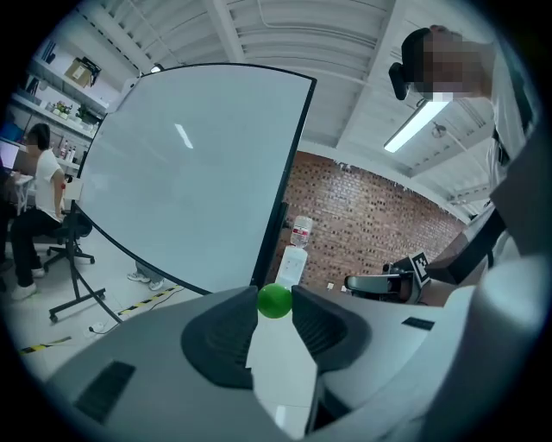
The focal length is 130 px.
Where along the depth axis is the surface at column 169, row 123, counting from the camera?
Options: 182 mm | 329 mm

329 mm

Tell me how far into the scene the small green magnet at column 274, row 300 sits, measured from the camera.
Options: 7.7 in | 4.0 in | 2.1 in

4.0 in

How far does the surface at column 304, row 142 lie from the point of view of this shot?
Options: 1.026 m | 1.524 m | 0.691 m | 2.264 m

2.264 m

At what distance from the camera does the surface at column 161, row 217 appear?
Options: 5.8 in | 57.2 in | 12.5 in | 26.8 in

12.5 in

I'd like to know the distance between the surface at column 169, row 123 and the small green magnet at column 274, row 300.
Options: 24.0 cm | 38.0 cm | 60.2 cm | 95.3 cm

60.2 cm

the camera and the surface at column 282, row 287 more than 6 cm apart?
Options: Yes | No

Yes

